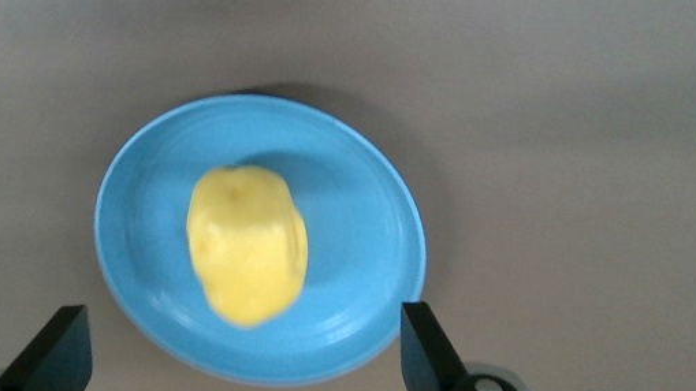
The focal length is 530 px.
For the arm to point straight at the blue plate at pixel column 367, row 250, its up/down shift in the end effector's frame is 3.8 cm down.
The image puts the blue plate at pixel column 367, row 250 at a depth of 32.6 cm.
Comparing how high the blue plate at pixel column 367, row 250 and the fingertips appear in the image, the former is higher.
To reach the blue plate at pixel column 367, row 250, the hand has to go right.
